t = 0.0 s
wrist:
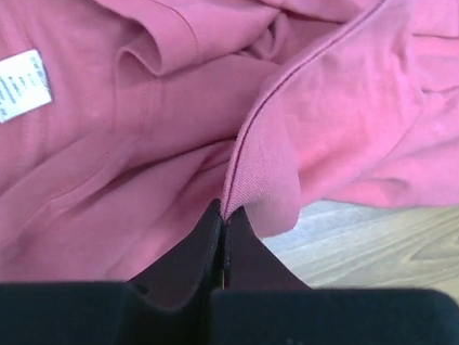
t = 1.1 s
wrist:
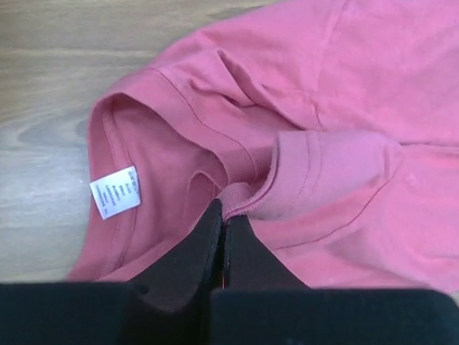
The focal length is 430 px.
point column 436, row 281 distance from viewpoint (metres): 0.32
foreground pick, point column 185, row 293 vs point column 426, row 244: point column 185, row 293
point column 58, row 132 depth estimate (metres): 0.29
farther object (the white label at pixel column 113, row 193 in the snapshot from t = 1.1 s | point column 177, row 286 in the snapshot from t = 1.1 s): white label at pixel column 113, row 193 in the snapshot from t = 1.1 s
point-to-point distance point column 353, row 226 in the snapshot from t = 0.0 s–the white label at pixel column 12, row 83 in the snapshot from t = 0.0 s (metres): 0.22
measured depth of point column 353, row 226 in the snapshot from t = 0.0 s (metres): 0.29
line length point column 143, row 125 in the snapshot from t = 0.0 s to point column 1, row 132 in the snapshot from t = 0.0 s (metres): 0.07
